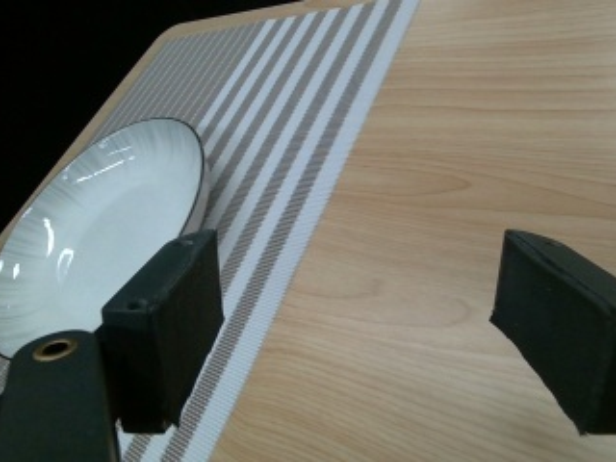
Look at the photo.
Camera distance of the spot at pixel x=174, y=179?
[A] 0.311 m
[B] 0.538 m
A

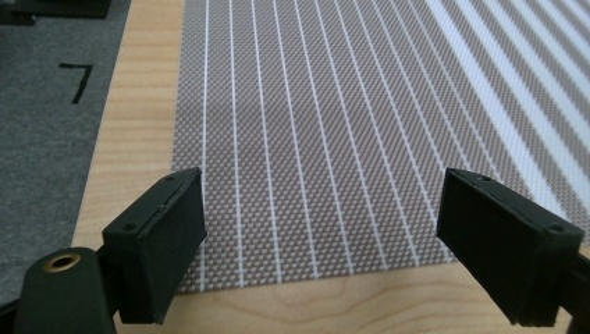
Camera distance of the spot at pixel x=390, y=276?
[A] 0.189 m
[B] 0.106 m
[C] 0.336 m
B

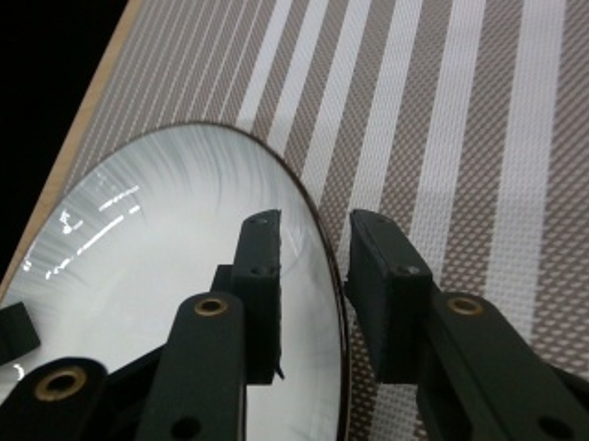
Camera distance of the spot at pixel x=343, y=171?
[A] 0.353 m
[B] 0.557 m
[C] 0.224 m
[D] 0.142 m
D

